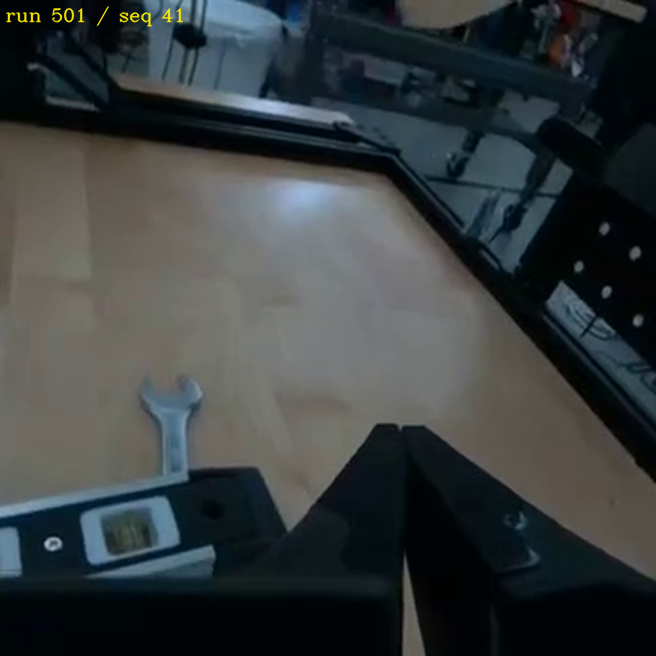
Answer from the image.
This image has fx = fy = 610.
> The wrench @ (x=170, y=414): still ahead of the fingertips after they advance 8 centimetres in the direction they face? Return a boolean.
True
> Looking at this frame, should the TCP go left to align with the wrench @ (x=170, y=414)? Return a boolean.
True
